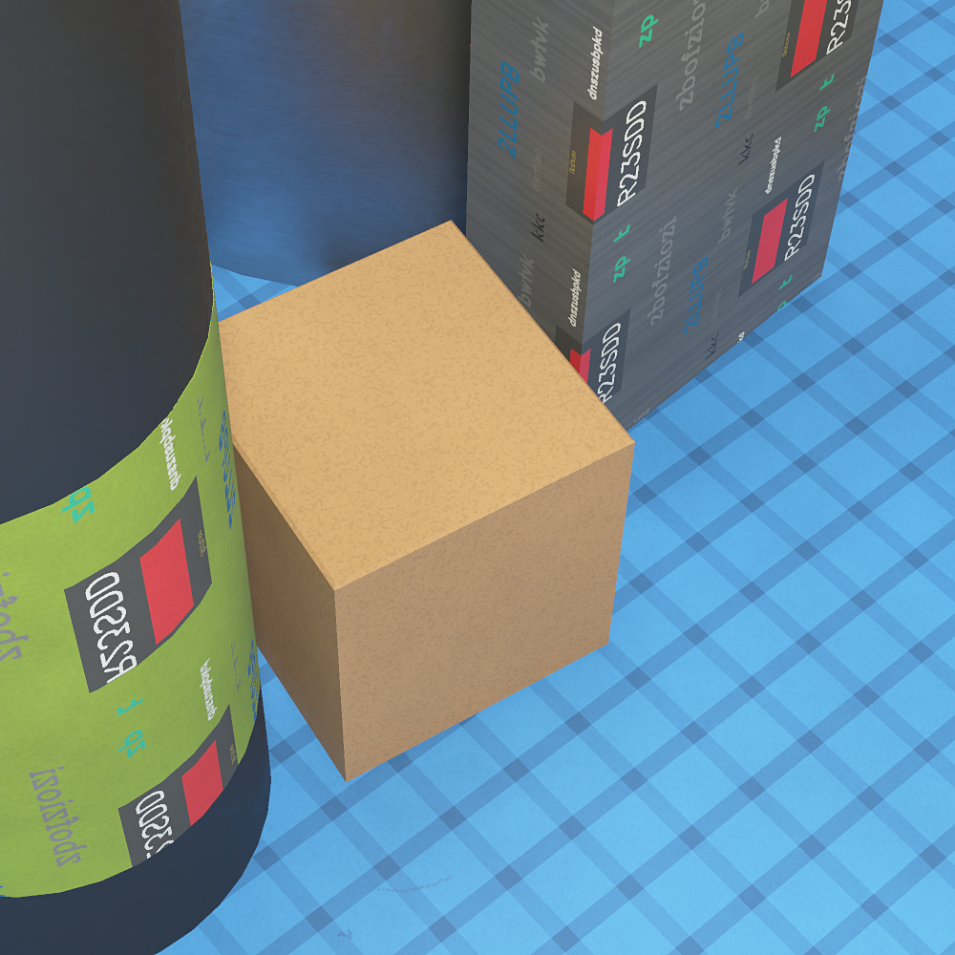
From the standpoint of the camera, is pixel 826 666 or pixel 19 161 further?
pixel 826 666

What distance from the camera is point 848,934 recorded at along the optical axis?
433 mm

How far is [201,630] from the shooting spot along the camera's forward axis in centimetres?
36.0

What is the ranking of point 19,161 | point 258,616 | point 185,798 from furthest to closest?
1. point 258,616
2. point 185,798
3. point 19,161

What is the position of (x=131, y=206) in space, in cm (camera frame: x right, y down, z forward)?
(-4.5, -3.5, 27.6)

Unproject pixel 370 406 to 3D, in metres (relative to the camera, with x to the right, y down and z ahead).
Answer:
(-0.021, -0.014, 0.415)

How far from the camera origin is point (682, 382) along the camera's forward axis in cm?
51.5

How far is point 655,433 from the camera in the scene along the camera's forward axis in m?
0.51

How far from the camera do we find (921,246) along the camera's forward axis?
0.55 meters

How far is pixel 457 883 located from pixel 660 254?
14.2cm

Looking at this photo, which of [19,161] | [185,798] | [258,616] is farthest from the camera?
[258,616]

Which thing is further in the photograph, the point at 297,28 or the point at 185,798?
the point at 297,28

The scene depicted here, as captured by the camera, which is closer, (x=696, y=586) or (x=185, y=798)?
(x=185, y=798)

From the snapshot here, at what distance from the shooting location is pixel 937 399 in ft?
1.70

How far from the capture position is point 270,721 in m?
0.46

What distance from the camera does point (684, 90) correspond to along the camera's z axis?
42.3 centimetres

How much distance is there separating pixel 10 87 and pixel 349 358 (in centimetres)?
18.2

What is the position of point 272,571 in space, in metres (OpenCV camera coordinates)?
(-0.041, 0.019, 0.426)

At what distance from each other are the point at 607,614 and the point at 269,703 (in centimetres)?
7.6

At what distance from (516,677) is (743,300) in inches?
4.55

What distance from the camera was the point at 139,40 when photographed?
0.859 ft

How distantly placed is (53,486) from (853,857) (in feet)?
0.70

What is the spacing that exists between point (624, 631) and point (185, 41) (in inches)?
6.51
